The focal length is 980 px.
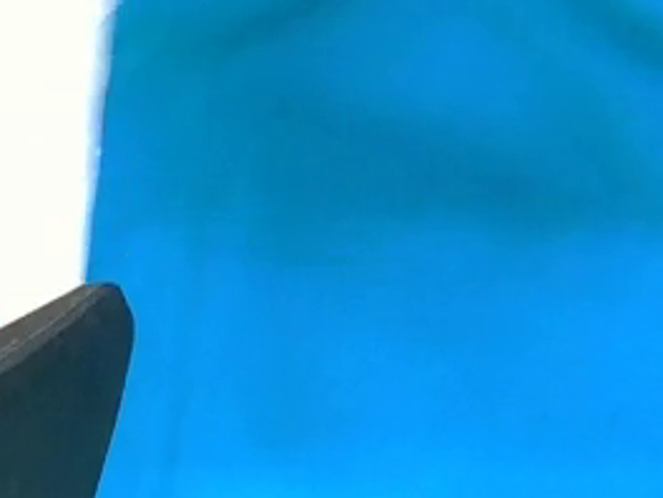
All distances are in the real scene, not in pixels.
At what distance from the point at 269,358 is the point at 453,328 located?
39 mm

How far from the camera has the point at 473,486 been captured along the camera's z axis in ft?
0.71

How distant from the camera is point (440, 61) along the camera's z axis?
18.4cm

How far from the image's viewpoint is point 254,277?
0.674 feet

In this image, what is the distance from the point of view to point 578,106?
18.3 centimetres

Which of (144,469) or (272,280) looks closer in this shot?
(272,280)

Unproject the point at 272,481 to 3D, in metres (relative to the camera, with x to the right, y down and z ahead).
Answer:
(-0.012, 0.050, 0.224)

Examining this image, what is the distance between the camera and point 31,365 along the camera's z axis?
121mm

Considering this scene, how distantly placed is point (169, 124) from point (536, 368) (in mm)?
90

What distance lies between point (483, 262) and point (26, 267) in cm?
9.4

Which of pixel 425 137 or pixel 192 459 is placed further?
pixel 192 459

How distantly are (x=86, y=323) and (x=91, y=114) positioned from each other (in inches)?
2.79

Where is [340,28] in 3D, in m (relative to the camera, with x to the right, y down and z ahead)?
(0.002, -0.042, 0.184)

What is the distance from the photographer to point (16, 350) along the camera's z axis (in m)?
0.12

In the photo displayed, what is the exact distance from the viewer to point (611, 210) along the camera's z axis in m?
0.19

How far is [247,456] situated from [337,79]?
0.09 meters

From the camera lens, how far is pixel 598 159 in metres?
0.19

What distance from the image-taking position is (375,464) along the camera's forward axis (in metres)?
0.22

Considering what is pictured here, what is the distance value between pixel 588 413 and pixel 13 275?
123 mm

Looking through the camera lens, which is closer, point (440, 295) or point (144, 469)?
point (440, 295)

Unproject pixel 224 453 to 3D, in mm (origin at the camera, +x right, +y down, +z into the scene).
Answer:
(-22, 44, 222)
